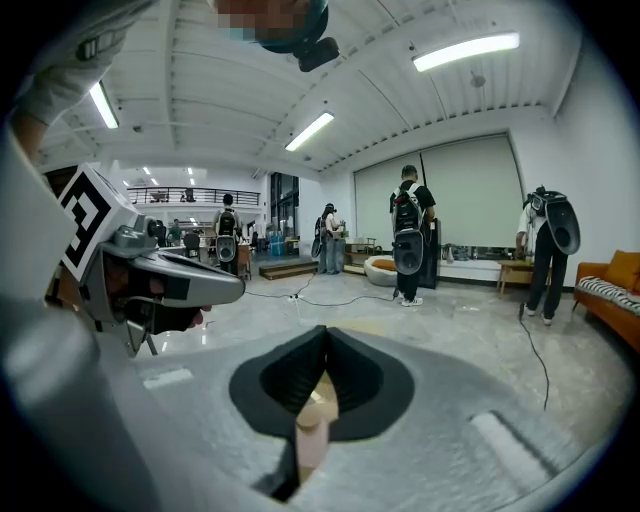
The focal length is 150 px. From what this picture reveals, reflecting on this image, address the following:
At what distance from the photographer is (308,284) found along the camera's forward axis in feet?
9.303

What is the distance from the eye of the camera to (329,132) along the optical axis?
2.679m

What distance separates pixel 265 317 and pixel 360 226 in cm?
334.2

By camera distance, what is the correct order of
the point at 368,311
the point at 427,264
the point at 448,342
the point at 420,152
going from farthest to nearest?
the point at 420,152, the point at 427,264, the point at 368,311, the point at 448,342

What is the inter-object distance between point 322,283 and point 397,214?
6.013 ft

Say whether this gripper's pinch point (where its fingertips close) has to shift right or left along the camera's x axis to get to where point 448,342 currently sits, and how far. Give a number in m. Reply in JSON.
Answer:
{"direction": "right", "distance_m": 1.004}

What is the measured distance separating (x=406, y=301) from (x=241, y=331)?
188.8cm

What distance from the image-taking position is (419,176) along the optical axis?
2.742m

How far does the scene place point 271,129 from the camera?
2439mm

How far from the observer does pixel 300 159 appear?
12.489ft

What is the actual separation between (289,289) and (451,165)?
12.890ft

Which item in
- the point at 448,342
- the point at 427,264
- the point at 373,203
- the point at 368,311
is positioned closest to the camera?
the point at 448,342

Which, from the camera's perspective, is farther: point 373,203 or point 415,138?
point 373,203

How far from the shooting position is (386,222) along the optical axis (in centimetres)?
347.2

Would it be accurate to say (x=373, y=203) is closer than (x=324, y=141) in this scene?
No

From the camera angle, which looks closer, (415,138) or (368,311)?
(368,311)

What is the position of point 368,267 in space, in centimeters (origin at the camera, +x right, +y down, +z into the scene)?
(84.2, 27.9, 272.5)

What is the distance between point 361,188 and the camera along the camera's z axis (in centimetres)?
387.4

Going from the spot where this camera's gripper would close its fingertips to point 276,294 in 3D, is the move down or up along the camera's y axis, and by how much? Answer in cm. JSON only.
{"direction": "down", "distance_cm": 61.2}

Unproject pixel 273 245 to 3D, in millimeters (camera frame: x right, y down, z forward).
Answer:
(-1956, -275, 5770)

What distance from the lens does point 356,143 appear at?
10.092 ft

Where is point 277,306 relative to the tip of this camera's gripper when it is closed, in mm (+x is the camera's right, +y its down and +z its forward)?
(-575, 638, 1713)

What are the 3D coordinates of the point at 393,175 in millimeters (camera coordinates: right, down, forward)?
(1673, -1834, 3177)

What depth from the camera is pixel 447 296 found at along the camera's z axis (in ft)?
5.690

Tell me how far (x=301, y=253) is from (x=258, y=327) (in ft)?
15.035

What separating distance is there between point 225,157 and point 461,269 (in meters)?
5.487

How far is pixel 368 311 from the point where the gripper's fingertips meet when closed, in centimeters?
172.4
